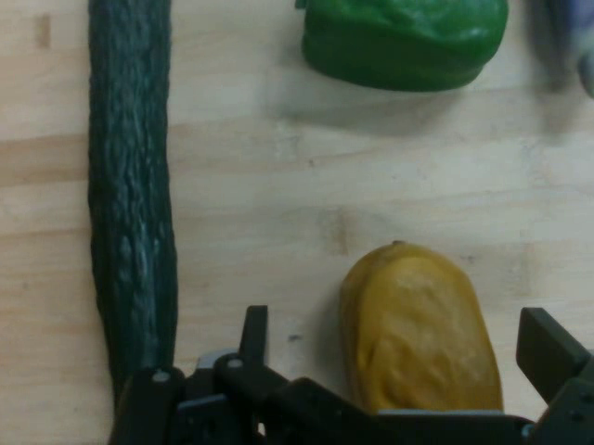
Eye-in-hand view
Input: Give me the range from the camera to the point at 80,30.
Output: 275 mm
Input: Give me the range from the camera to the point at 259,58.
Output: 263 mm
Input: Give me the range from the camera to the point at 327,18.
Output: 211 mm
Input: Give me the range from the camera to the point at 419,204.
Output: 242 mm
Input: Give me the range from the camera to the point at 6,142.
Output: 268 mm
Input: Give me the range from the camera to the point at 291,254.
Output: 244 mm
